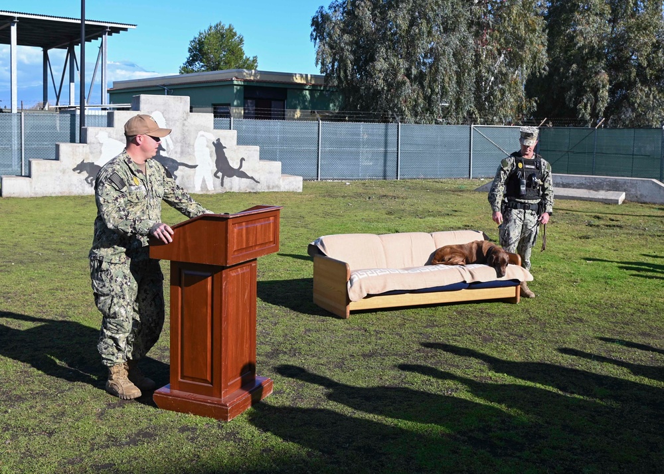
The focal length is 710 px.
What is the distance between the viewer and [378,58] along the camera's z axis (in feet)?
107

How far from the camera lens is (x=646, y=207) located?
19.7 meters

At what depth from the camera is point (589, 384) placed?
5555mm

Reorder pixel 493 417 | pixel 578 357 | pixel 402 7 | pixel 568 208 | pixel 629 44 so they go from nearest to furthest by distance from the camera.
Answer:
pixel 493 417 → pixel 578 357 → pixel 568 208 → pixel 402 7 → pixel 629 44

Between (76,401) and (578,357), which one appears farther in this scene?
(578,357)

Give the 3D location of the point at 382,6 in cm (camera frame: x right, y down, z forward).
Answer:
(234, -1079, 3331)

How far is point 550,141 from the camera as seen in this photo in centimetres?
3134

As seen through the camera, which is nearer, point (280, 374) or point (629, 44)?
point (280, 374)

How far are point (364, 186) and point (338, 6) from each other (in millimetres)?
13488

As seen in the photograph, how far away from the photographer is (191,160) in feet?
67.9

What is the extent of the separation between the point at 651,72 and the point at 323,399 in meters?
38.6

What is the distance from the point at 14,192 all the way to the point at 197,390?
15.9 m

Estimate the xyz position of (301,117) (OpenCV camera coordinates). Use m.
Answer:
(-1.61, -6.27, 37.25)

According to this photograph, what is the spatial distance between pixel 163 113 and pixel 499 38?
2173 cm

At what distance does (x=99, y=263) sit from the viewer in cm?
488

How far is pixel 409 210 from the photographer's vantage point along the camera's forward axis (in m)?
18.0

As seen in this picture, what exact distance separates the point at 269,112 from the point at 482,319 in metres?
30.7

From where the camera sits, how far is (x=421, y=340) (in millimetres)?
6750

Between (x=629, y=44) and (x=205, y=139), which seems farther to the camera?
(x=629, y=44)

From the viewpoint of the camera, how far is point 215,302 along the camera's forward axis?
4.55 metres

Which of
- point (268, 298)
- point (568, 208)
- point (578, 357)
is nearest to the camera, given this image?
point (578, 357)

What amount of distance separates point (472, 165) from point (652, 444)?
26.7m

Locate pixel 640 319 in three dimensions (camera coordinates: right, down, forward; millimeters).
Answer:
(3325, 891, 7680)
